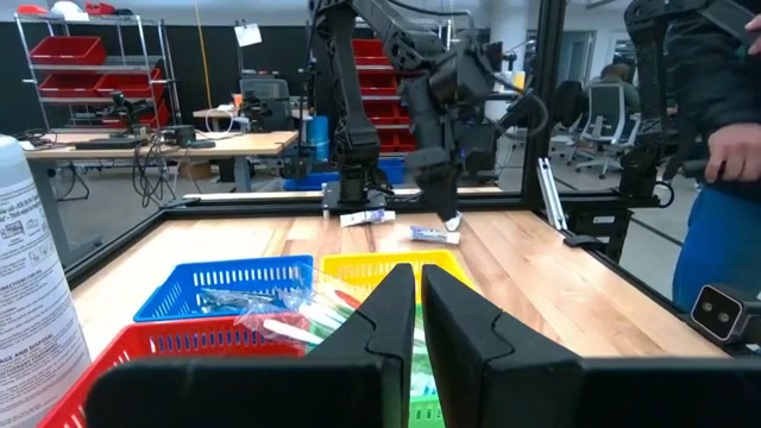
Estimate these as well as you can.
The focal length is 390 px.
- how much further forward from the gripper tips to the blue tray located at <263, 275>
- 28.2cm in the pointing direction.
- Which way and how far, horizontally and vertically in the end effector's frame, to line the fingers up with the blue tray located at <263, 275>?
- Move 14.5cm to the left and 14.9cm down.
